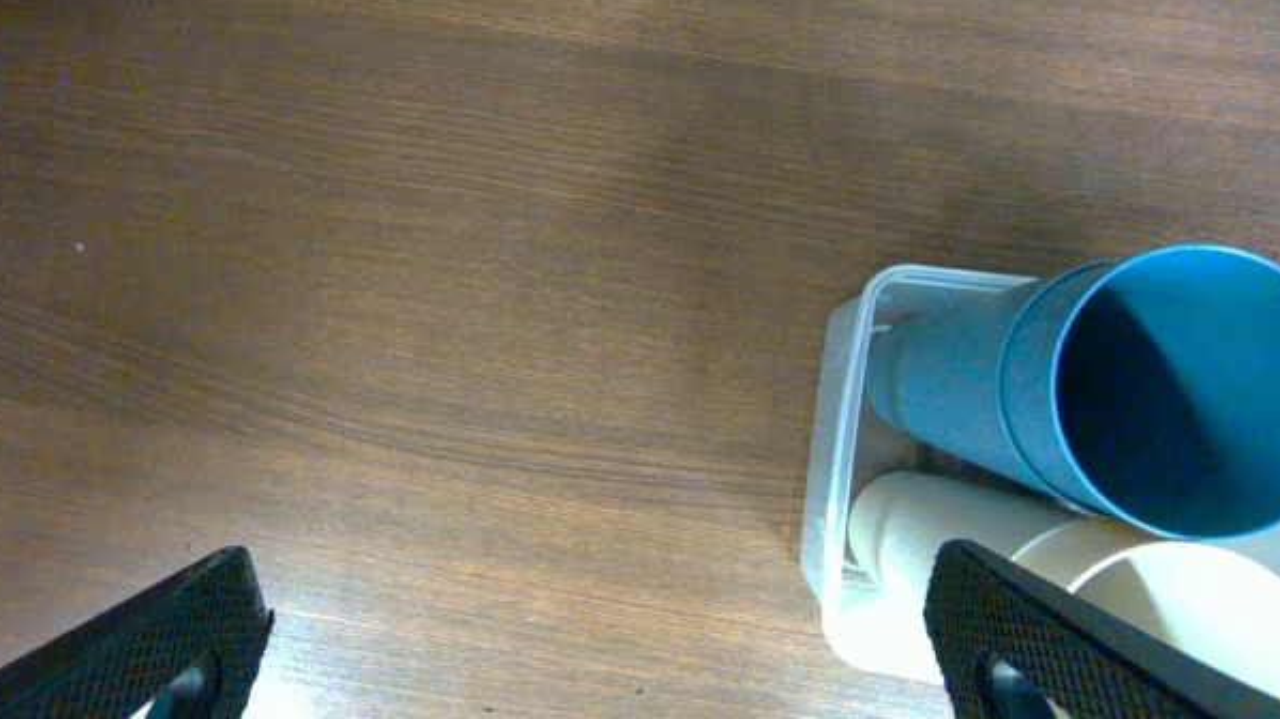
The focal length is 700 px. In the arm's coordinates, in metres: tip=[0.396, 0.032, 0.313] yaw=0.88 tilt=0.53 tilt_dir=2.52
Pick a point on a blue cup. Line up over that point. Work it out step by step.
Blue cup: pixel (1094, 379)
Spot straight below the gripper: (624, 432)
Gap right in the picture: about 0.206 m
Gap up in the picture: about 0.032 m
Picture right, in the arm's axes = (cos(yaw), sin(yaw)) = (cos(0.88), sin(0.88)) = (0.637, 0.771)
Picture up, in the arm's axes = (-sin(yaw), cos(yaw)) = (-0.771, 0.637)
Move = gap right * picture right + gap up * picture up = 0.206 * (0.637, 0.771) + 0.032 * (-0.771, 0.637) = (0.107, 0.179) m
New position = tip + move = (0.396, 0.032) + (0.107, 0.179) = (0.503, 0.211) m
Length of the move = sqrt(0.107^2 + 0.179^2) = 0.209 m
Lined up before the move (within 0.02 m)? 0.209 >= 0.02, so no
